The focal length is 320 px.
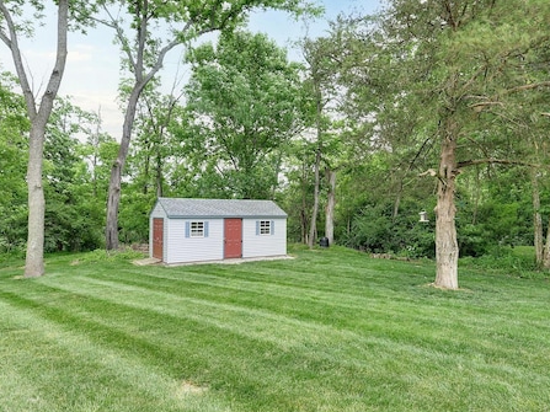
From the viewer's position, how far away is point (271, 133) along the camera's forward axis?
62.1 ft

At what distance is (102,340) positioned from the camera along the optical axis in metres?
4.36

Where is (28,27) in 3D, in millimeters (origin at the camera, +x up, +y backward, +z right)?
(6744, -12259, -9290)

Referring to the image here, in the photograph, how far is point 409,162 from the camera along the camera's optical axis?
8.15 m

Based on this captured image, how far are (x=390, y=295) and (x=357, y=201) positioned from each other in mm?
13422

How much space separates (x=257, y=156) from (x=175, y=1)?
8916 millimetres

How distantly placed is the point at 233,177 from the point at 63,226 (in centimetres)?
955

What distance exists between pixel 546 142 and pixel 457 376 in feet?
16.5

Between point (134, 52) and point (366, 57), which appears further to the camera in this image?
point (134, 52)

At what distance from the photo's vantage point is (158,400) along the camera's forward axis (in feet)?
9.53

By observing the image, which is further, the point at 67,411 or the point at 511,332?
the point at 511,332

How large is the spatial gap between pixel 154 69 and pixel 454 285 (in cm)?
1475

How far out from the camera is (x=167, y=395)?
9.79 feet

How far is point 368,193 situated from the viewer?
8.70m

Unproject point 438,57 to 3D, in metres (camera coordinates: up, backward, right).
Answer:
(2.56, -5.56, 2.81)

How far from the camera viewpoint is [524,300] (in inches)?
260

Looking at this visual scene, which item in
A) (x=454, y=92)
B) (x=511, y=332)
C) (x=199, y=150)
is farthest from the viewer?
(x=199, y=150)

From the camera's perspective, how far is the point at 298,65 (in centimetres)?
1885

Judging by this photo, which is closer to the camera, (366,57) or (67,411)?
(67,411)

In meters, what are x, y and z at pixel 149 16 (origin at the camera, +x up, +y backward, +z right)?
(8.79, -15.04, -5.82)

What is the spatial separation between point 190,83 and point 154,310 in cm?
1616

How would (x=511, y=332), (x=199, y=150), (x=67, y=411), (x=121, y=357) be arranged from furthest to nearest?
(x=199, y=150) > (x=511, y=332) > (x=121, y=357) > (x=67, y=411)

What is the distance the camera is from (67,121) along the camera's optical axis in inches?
967
